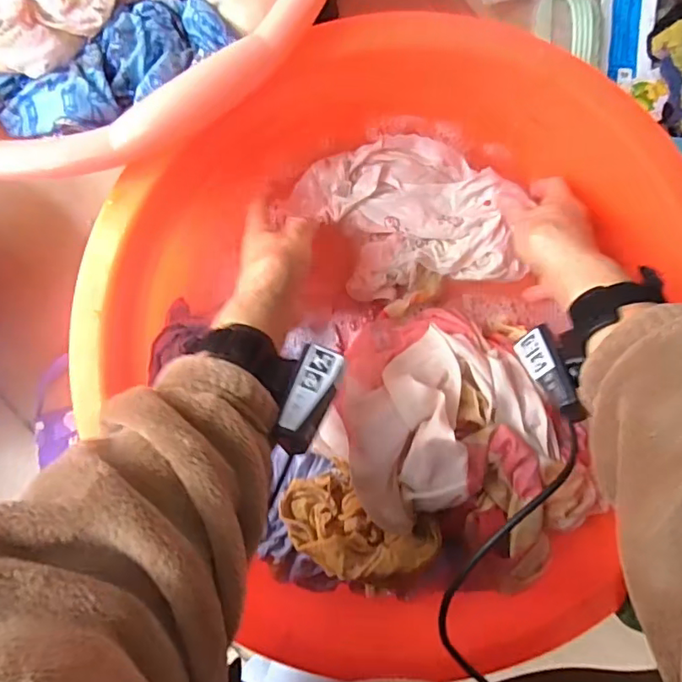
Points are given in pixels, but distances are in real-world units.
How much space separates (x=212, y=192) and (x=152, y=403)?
0.811 feet

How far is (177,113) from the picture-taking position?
1.231 feet

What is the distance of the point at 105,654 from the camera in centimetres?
19.7

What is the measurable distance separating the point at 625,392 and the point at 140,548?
25.0 centimetres

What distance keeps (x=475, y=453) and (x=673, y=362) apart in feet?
0.589

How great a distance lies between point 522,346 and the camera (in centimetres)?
39.9

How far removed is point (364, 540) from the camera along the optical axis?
425mm

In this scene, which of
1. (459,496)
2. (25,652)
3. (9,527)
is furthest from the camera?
(459,496)

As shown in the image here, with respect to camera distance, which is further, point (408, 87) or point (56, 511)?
point (408, 87)

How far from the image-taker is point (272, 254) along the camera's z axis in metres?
0.391

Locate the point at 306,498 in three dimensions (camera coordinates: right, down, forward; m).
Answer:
(-0.027, 0.129, 0.445)

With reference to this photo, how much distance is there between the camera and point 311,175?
515 mm

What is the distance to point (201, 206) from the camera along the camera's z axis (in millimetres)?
475

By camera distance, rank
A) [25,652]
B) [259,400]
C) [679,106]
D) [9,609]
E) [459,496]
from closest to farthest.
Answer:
[25,652], [9,609], [259,400], [459,496], [679,106]

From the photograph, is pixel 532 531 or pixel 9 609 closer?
pixel 9 609

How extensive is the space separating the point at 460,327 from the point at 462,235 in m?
0.105

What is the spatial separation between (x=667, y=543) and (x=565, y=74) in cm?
35.1

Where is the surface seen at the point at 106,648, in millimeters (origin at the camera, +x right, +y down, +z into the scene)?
(-84, 110, 200)

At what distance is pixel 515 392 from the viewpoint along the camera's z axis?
1.420 feet

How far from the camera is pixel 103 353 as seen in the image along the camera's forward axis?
417 millimetres

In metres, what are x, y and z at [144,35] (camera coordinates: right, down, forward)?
(-0.158, -0.247, 0.424)

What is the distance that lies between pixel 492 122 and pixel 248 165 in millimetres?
230
